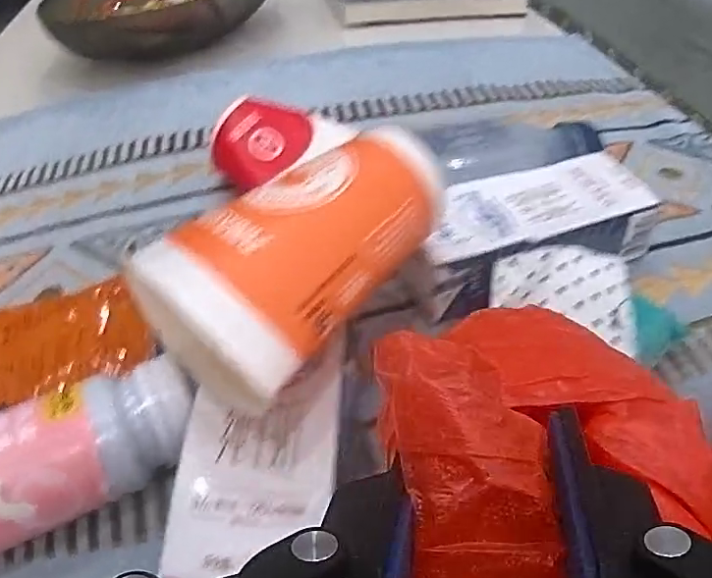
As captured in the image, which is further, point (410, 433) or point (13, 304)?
point (13, 304)

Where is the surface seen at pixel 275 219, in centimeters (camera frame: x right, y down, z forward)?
(-2.8, -2.4, 20.6)

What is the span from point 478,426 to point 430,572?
0.03 meters

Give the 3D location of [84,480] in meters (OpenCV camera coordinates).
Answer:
(-0.099, 0.066, 0.192)

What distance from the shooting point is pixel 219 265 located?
19.2 centimetres

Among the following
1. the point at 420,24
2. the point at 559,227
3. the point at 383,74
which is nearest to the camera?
the point at 559,227

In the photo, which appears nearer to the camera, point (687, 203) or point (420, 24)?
point (687, 203)

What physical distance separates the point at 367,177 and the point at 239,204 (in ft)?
0.16

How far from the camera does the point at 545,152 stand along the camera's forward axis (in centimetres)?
31.9

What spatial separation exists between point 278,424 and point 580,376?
0.11m

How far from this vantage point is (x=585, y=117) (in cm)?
42.8

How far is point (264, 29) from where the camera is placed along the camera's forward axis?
589 millimetres

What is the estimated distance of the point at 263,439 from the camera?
0.20 m

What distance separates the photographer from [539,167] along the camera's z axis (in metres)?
0.31

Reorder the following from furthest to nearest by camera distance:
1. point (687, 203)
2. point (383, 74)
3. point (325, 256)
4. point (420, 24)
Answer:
point (420, 24) > point (383, 74) > point (687, 203) > point (325, 256)

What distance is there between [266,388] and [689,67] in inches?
36.20

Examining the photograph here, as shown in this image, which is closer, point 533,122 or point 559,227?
point 559,227

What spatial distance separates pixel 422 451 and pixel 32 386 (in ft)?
0.72

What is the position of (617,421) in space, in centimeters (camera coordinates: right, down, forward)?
(5.7, 3.0, 12.4)

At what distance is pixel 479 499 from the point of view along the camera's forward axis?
0.325 feet

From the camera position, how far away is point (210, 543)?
0.17 meters

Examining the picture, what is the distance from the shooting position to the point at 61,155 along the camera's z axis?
1.381 ft

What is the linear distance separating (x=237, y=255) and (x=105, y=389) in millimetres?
73
